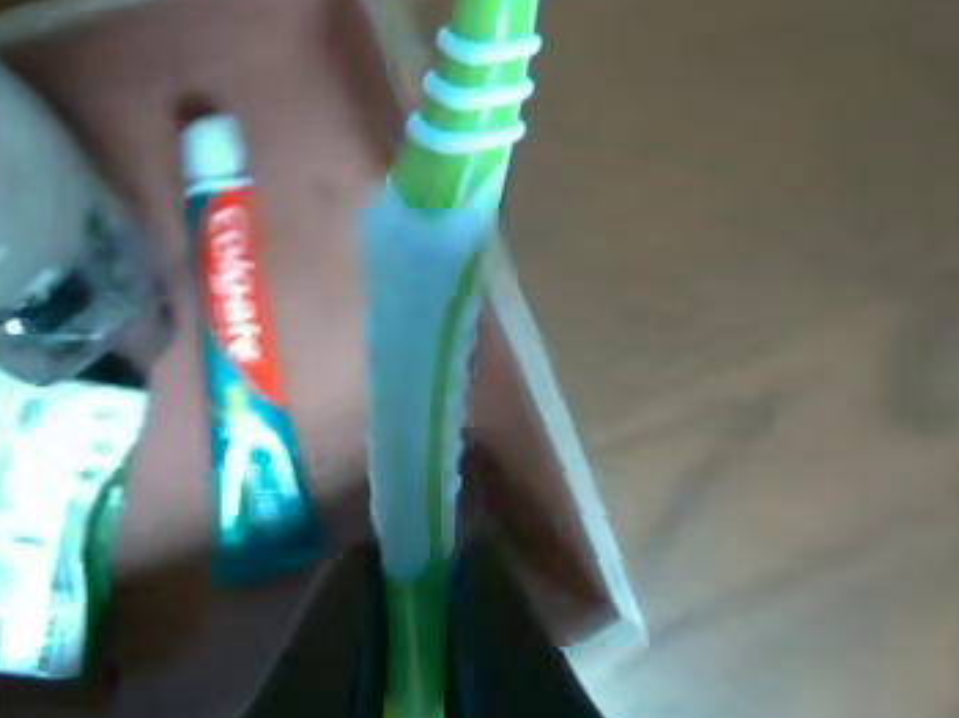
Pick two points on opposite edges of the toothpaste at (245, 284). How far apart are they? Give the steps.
Actual size ≈ 14.5 cm
Edge pixels: (233, 122), (268, 573)
Size in the image = √((268 - 233)² + (573 - 122)²) = 452 px
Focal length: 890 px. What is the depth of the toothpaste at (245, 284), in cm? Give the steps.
Depth = focal length · actual size / size in the image = 890 · 14.5 / 452 = 28.6 cm
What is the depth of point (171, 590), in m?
0.286
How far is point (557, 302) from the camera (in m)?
0.314
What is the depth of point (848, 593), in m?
0.321
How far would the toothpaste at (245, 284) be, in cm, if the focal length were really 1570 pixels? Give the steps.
Depth = focal length · actual size / size in the image = 1570 · 14.5 / 452 = 50.4 cm
